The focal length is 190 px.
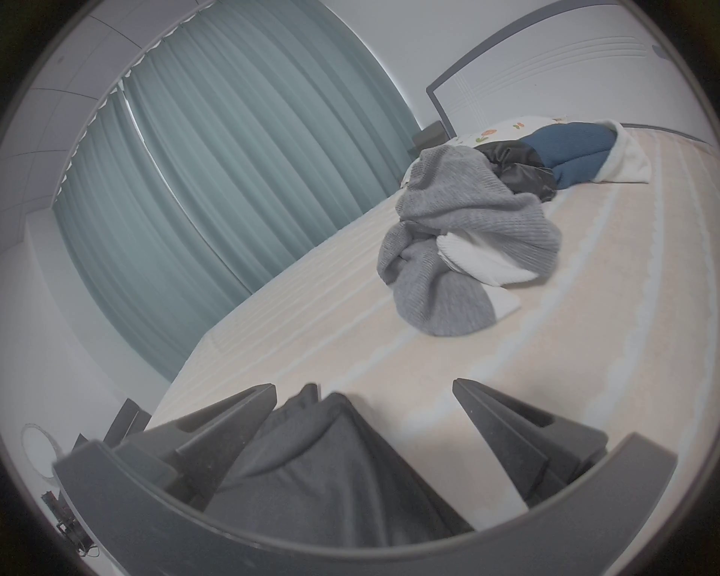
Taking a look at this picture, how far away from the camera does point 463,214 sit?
162 millimetres

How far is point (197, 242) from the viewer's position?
1152 millimetres

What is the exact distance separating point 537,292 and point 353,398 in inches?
7.34

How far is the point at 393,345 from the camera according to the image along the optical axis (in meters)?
0.185

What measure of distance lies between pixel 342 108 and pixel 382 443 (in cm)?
157.8

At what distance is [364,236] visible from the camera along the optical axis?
0.611m

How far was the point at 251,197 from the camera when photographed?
1117 mm

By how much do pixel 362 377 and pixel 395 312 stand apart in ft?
0.278

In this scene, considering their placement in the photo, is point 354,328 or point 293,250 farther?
point 293,250

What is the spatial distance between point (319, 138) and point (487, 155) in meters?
1.222

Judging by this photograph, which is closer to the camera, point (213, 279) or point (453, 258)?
point (453, 258)

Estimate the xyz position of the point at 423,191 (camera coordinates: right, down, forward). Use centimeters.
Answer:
(8.0, -12.0, 22.0)

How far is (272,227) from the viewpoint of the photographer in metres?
1.212

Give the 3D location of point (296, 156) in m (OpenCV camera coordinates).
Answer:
(-0.407, -0.845, 1.072)

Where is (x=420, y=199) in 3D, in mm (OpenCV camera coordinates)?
(74, -108, 217)

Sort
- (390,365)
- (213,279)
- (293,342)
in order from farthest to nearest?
(213,279)
(293,342)
(390,365)

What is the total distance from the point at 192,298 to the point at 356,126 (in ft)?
5.911

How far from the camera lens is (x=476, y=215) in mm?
150

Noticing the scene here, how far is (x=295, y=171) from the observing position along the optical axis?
1107 mm

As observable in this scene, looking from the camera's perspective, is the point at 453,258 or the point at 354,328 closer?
the point at 453,258

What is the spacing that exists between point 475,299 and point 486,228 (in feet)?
0.205

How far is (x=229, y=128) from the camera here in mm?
897

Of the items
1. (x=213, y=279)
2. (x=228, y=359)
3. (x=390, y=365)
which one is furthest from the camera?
(x=213, y=279)
